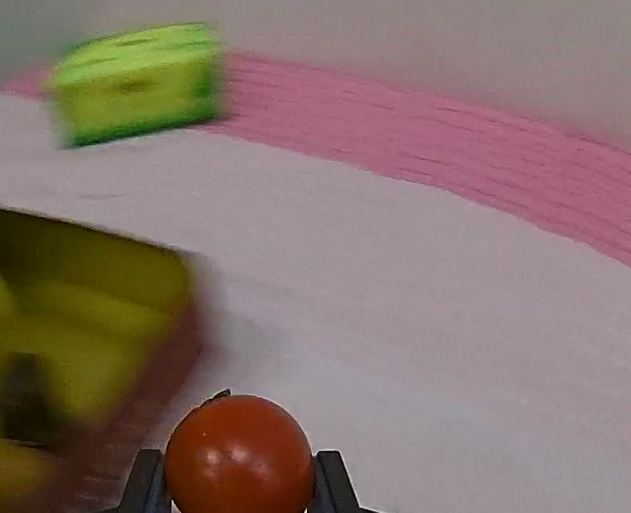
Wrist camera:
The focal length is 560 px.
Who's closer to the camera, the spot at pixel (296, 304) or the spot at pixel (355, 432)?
The spot at pixel (355, 432).
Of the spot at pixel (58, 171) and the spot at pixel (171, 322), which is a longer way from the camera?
The spot at pixel (58, 171).
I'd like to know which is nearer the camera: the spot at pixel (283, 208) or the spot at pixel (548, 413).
The spot at pixel (548, 413).
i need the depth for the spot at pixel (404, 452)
21.7 cm.
